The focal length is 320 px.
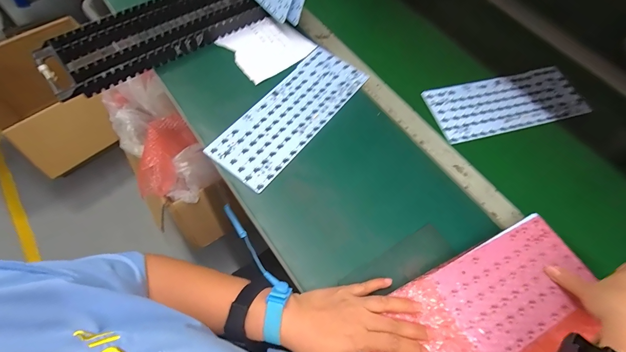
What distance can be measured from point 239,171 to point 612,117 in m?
1.272

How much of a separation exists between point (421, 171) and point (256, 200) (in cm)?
26.1

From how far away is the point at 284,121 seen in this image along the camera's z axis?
0.550 meters

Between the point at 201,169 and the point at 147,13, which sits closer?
the point at 147,13

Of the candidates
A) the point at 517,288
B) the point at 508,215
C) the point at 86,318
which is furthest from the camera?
the point at 508,215

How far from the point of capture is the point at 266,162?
0.510 metres

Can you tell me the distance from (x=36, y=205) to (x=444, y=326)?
1.350m

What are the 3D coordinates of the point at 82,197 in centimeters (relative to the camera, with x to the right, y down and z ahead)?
(-83.7, 7.9, 116.4)

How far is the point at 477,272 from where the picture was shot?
425mm

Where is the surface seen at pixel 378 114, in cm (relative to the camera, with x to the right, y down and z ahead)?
(11.7, -11.0, 57.4)

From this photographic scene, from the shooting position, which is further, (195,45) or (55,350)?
(195,45)

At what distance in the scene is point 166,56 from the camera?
59.0 cm

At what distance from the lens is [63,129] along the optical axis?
1.040m

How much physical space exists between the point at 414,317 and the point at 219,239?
28.29 inches

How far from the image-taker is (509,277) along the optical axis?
0.423m

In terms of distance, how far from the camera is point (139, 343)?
244 millimetres

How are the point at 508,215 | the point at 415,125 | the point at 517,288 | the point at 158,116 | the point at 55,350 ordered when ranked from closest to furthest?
the point at 55,350 → the point at 517,288 → the point at 508,215 → the point at 415,125 → the point at 158,116

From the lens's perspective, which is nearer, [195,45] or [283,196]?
[283,196]

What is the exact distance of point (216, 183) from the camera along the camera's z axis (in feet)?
2.893

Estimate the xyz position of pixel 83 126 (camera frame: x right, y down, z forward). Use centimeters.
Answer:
(-75.1, -16.1, 105.1)

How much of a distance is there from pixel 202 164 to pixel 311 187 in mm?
492

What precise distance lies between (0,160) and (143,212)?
48.8cm

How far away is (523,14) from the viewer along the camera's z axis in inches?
45.10
